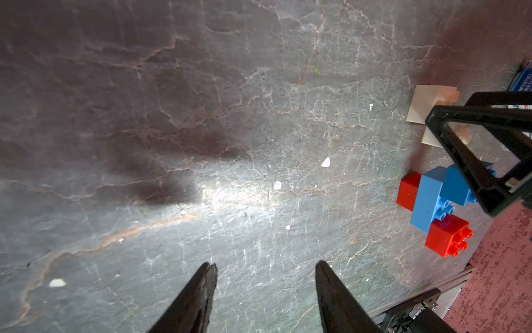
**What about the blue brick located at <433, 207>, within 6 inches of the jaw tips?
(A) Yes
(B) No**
(B) No

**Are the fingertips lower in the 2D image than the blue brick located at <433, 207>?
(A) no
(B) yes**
(B) yes

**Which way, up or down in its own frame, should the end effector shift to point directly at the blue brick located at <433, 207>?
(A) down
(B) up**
(A) down

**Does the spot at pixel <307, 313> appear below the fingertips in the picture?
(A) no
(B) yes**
(B) yes

